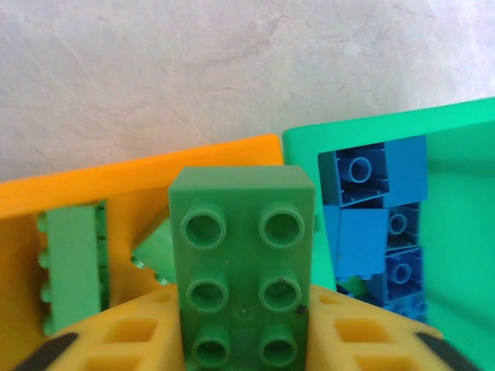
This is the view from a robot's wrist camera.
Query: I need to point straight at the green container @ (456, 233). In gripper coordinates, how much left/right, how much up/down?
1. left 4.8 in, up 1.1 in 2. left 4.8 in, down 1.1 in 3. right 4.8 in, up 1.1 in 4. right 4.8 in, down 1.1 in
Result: 4. right 4.8 in, down 1.1 in
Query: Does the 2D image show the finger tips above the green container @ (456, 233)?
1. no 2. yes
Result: 1. no
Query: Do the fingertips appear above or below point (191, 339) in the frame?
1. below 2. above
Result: 2. above
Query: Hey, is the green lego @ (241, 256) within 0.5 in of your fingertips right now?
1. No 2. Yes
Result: 1. No
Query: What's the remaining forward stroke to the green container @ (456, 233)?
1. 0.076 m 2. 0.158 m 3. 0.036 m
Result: 1. 0.076 m
